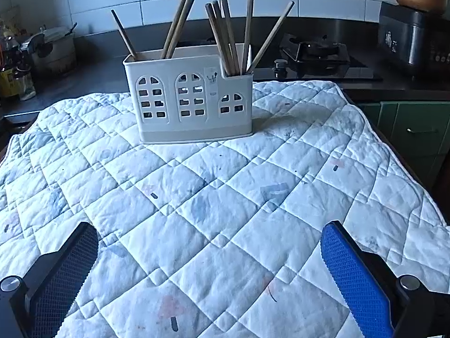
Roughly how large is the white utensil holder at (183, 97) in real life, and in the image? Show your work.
Actual size ≈ 18.7 cm
Edges: (132, 98), (251, 90)
Apparent size = √((251 - 132)² + (98 - 90)²) = 119 px
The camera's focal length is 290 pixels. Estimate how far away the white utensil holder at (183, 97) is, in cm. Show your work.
Depth = focal length · actual size / apparent size = 290 · 18.7 / 119 = 45.6 cm
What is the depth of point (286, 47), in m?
0.960
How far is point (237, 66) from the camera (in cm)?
40.5
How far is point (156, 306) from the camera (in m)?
0.229
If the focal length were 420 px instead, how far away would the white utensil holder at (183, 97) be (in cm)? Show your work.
Depth = focal length · actual size / apparent size = 420 · 18.7 / 119 = 66.0 cm
